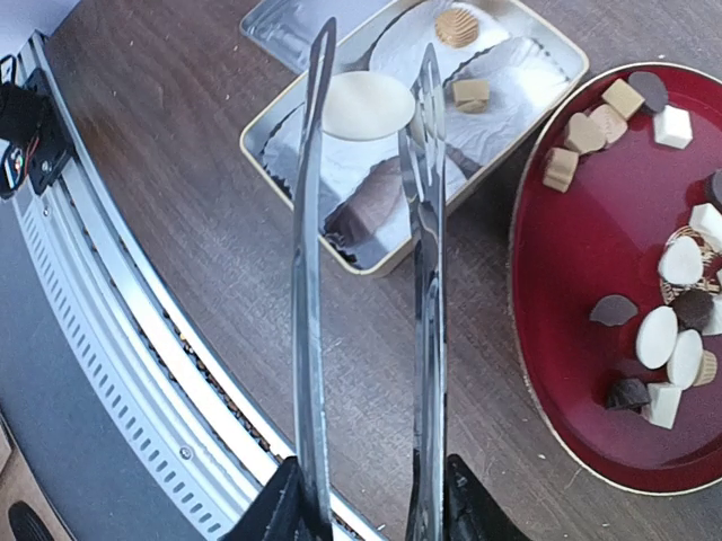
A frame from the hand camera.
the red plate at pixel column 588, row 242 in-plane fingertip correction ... 5 inches right, 1 inch up.
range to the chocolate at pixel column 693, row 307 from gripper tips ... 9 inches.
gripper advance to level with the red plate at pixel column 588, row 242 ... 6 inches.
